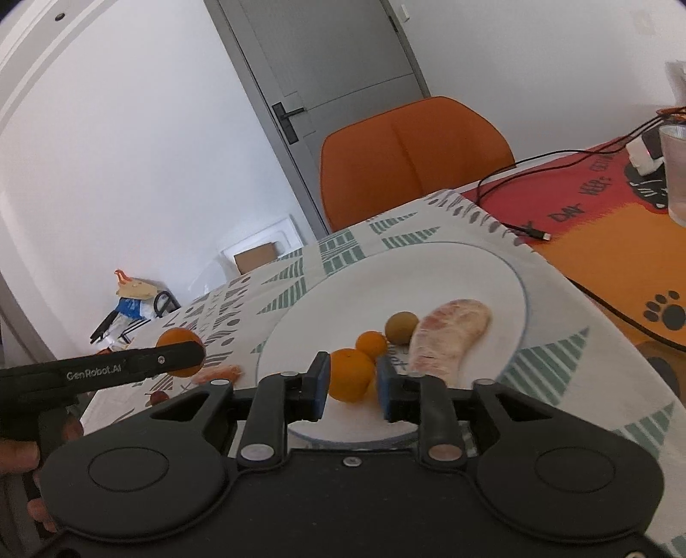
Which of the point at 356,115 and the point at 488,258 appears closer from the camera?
the point at 488,258

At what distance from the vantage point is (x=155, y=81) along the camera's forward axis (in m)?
1.256

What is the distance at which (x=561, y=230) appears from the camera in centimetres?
29.3

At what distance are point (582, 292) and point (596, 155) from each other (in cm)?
42.4

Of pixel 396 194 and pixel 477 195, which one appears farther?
pixel 396 194

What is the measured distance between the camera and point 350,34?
1291 millimetres

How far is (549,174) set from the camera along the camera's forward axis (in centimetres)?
42.3

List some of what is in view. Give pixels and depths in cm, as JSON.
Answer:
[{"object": "small orange", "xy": [350, 374], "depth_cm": 20.1}]

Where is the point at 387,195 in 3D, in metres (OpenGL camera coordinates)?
(0.082, 0.206, -0.729)

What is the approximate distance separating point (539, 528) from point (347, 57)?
1780mm

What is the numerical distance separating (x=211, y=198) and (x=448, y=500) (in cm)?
182.6

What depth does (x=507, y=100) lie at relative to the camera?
88.1 cm

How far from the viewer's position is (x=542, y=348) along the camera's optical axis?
186mm

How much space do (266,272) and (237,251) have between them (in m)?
1.334

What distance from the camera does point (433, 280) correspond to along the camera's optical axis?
273 mm

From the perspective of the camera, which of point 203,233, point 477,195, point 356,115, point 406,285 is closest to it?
point 406,285

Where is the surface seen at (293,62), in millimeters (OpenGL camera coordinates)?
(-301, 1127, -1329)

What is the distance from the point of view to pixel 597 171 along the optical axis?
14.51 inches
